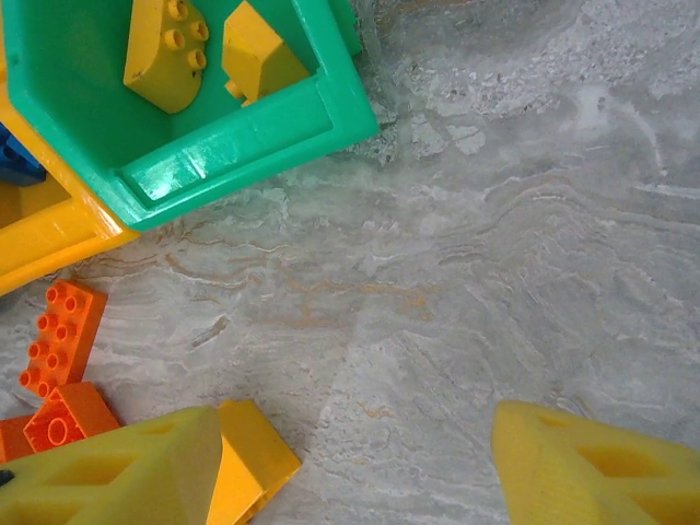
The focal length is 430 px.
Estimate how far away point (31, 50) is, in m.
0.16
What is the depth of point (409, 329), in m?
0.18
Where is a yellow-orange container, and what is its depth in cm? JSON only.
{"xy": [55, 223], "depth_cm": 19.6}
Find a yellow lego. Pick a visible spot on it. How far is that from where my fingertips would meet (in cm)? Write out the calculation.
Where the fingertips would meet: pixel (356, 424), depth ≈ 9.3 cm
Yellow lego: pixel (168, 33), depth ≈ 20.0 cm
Forward = object depth − fingertip depth = 20.0 − 9.3 = 10.7 cm
Right of the fingertips ≈ -8.7 cm
Down from the fingertips ≈ -14.4 cm
Total distance = √(forward² + right² + down²) = √(10.7² + (-8.7)² + (-14.4)²) = 19.9 cm
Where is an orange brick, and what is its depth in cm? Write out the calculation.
Pixel: (69, 323)
Edges: (44, 397), (80, 285)
Size in pixels = √((80 − 44)² + (397 − 285)²) = 118 px
Physical size ≈ 6.2 cm
Depth = focal length × physical size ÷ size in pixels = 430 × 6.2 ÷ 118 = 22.6 cm
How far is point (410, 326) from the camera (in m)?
0.18
